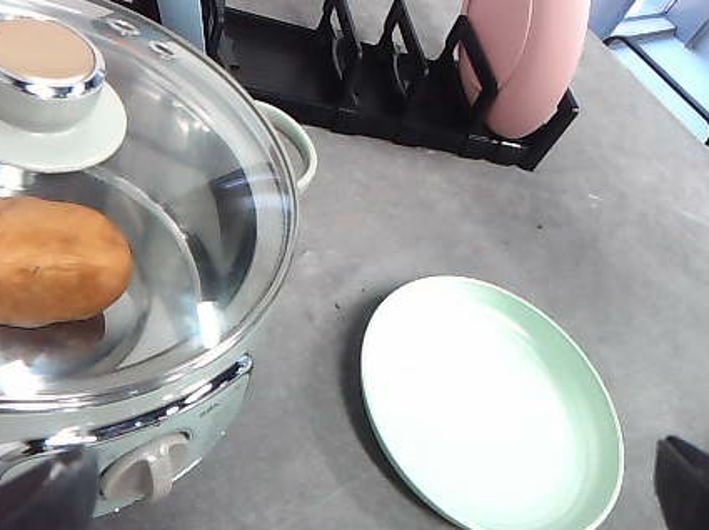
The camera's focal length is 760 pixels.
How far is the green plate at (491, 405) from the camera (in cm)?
50.3
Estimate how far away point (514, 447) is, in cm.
52.8
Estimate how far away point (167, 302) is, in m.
0.43
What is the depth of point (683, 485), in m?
0.11
